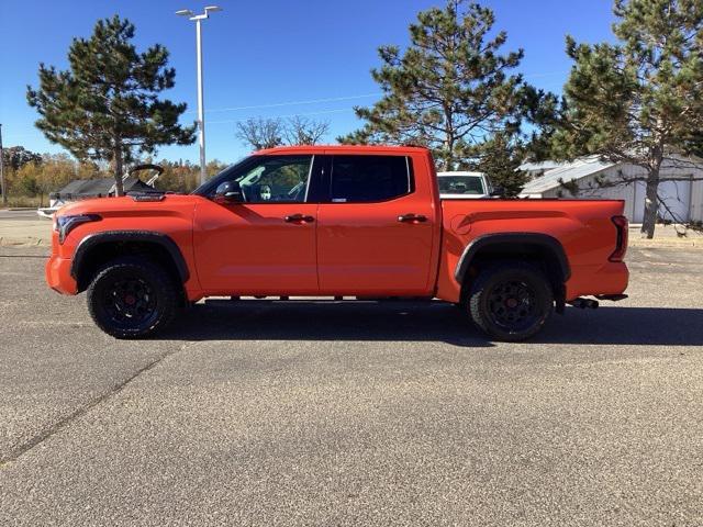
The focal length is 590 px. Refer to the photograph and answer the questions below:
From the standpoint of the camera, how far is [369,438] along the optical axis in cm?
366

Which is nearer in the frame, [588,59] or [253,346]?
[253,346]

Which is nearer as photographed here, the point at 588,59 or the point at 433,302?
the point at 433,302

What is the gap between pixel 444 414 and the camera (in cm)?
404

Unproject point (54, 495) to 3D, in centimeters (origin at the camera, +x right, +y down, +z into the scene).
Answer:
(-151, 118, 297)

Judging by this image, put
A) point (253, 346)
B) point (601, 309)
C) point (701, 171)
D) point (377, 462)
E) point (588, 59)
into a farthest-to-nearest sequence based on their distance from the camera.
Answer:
point (701, 171), point (588, 59), point (601, 309), point (253, 346), point (377, 462)

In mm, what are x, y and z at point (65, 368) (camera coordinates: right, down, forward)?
(-2440, 894, 5000)

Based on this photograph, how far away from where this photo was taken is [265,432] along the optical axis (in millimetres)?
3746

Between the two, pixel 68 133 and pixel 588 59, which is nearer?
pixel 588 59

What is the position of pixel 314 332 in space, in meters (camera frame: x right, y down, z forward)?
(-0.40, 0.74, 6.33)

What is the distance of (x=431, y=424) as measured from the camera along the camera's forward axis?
3.88 metres

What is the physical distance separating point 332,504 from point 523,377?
8.11 feet

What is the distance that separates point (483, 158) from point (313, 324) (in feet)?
50.6

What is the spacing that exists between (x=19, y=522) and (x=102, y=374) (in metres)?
2.17

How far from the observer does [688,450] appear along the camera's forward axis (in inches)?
138

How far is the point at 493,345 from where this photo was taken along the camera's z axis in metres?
5.82

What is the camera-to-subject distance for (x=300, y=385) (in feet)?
15.1

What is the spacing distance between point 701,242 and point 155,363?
14.1 m

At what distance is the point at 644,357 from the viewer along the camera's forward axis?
17.9 feet

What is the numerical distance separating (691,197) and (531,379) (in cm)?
2900

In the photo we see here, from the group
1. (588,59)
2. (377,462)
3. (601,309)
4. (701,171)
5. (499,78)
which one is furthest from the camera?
(701,171)

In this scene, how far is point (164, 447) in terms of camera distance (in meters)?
3.52

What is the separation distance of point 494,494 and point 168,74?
22.9m
